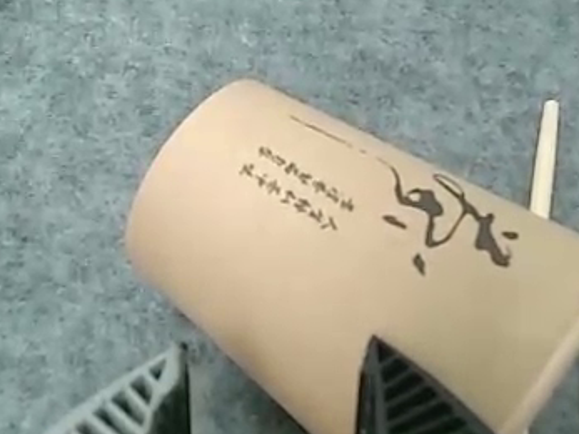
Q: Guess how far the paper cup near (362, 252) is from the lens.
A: 142 mm from the camera.
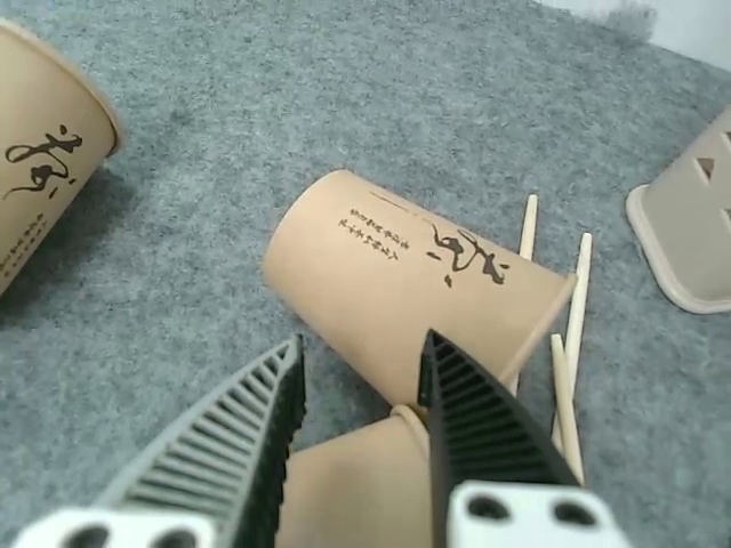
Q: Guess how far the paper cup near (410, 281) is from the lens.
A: 149 mm from the camera.
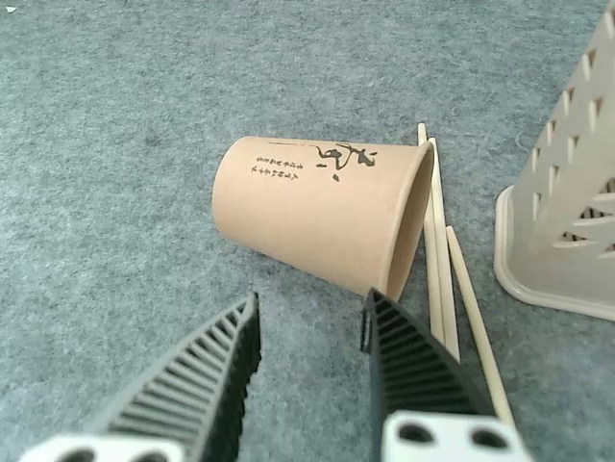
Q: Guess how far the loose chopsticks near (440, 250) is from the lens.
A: 214 mm from the camera.
